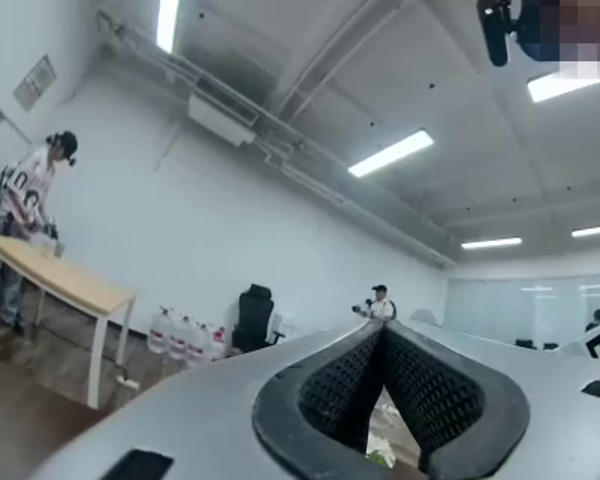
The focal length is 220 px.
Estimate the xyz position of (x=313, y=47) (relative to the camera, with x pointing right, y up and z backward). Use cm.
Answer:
(-0.3, 198.2, -191.0)

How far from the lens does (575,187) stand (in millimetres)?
1934

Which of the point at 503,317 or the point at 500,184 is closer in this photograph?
the point at 500,184

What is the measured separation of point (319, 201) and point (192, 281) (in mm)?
2359

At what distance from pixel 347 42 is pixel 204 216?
2852 millimetres

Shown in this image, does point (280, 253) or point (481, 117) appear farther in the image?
point (280, 253)

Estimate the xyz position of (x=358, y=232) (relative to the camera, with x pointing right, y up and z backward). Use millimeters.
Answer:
(1110, 134, -4293)

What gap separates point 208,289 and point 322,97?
303.5cm

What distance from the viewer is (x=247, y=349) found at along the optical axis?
2.808m

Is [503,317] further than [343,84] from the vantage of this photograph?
Yes

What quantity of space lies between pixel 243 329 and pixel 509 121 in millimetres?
4395

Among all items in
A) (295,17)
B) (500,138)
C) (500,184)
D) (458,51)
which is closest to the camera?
(458,51)

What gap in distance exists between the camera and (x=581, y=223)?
228.2cm

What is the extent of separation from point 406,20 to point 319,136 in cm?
234.4

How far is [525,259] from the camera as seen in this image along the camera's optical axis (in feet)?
11.014

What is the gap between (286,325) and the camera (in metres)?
3.297

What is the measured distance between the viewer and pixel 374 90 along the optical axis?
93.34 inches

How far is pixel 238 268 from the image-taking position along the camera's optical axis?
3.406m

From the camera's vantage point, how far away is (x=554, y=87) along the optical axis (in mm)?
683

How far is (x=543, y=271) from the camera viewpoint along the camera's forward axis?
9.642 ft

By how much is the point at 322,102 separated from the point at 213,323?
11.149ft

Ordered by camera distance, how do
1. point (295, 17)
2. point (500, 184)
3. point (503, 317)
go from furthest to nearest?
1. point (503, 317)
2. point (500, 184)
3. point (295, 17)

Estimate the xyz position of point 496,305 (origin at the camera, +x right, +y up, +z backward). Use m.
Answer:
(4.183, -1.666, -3.744)
